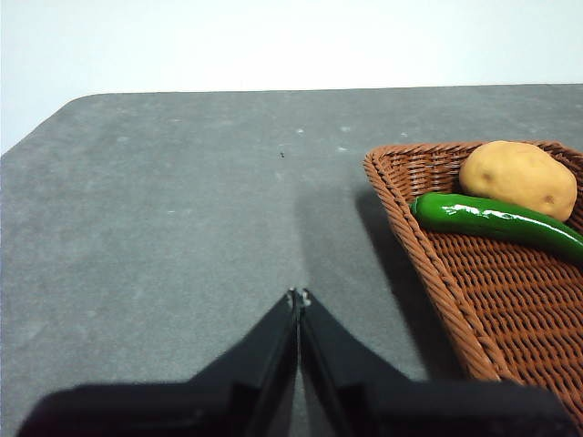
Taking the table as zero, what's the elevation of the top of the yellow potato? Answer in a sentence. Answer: Measured up from the table, the highest point of the yellow potato is at 3.0 inches.
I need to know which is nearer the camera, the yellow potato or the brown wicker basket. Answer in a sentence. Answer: Between the brown wicker basket and the yellow potato, the nearer to the camera turns out to be the brown wicker basket.
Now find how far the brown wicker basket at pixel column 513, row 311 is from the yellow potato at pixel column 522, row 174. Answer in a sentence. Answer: Measured point to point, the yellow potato at pixel column 522, row 174 and the brown wicker basket at pixel column 513, row 311 are 4.5 inches apart.
